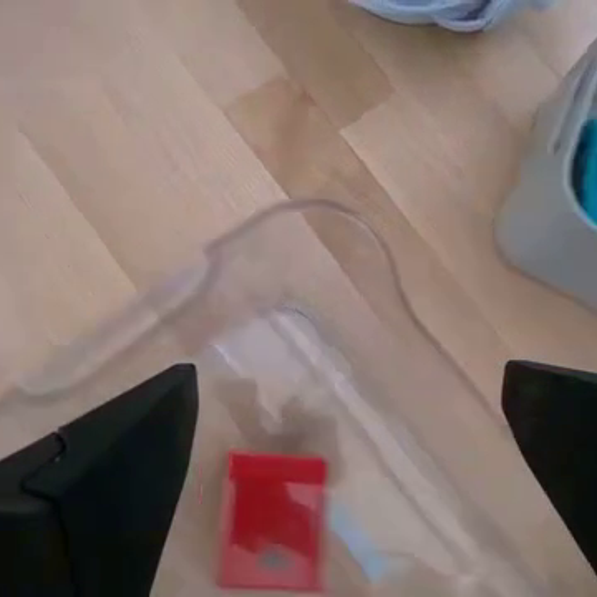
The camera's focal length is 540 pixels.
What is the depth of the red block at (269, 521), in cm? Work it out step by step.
Physical size: about 4.3 cm
Opposite edges: (222, 519), (321, 524)
Apparent size = sqrt((321 - 222)^2 + (524 - 519)^2) = 99 px
Depth = focal length * physical size / apparent size = 540 * 4.3 / 99 = 23.5 cm
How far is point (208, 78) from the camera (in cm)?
30.1
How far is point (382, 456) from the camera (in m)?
0.27
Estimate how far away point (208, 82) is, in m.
0.30
